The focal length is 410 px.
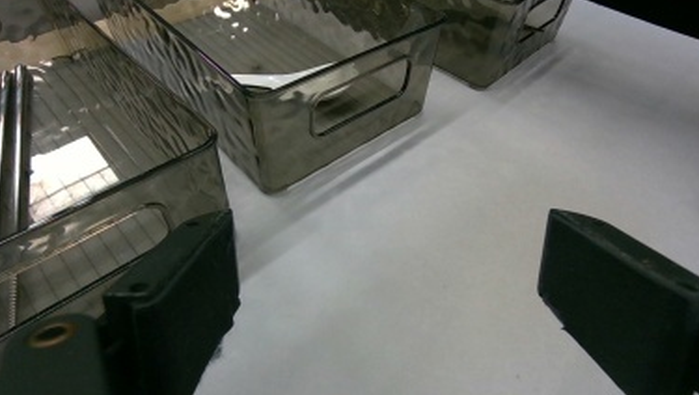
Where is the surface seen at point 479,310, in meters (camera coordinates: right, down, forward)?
(0.070, 0.060, 0.213)

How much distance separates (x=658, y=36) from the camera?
17.45 inches

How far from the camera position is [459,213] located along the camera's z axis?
0.257 m

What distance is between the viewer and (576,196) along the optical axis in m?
0.272

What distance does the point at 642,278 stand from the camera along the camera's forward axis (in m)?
0.067

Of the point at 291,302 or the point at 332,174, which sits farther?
the point at 332,174

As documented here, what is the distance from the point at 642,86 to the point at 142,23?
42.5cm

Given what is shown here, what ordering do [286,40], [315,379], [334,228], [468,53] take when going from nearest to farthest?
[315,379], [334,228], [468,53], [286,40]

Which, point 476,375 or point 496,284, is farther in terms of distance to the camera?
point 496,284

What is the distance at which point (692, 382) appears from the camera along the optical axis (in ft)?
0.210

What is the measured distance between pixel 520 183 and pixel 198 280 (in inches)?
9.87

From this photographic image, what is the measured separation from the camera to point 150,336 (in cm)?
6.3

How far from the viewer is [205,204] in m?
0.199

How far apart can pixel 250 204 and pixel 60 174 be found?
0.124 metres

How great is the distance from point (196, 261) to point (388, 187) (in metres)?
0.202

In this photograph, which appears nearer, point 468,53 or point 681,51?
point 468,53

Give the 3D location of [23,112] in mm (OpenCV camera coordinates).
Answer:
(-235, -61, 295)

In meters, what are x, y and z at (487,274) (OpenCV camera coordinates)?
(0.079, 0.044, 0.228)

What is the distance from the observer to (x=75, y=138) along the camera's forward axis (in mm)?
282

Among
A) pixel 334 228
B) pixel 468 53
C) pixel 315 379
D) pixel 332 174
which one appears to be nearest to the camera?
pixel 315 379

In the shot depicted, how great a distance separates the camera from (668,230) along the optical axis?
0.256 m

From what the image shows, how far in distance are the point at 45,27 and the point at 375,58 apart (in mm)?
277

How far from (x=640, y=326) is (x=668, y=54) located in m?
0.480
